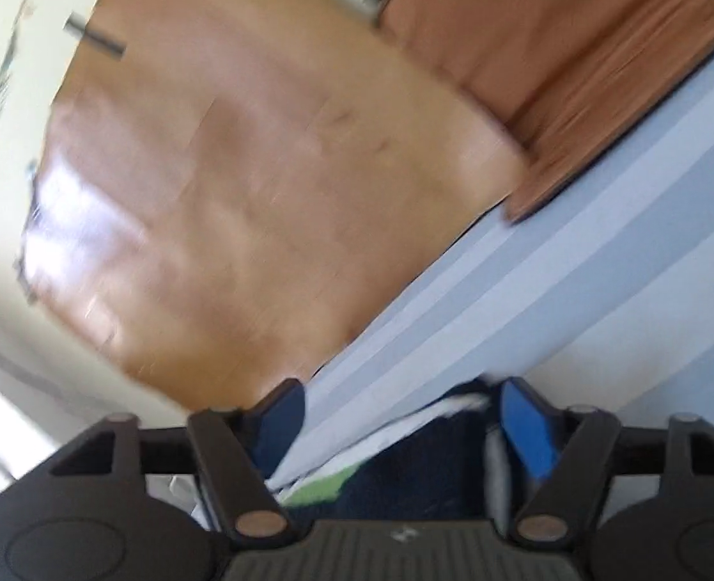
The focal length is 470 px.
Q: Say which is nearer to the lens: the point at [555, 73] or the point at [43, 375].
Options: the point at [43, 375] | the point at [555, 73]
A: the point at [555, 73]
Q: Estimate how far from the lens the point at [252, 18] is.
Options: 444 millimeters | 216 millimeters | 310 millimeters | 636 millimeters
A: 444 millimeters
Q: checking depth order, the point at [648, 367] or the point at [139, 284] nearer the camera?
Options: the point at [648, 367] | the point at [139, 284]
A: the point at [648, 367]
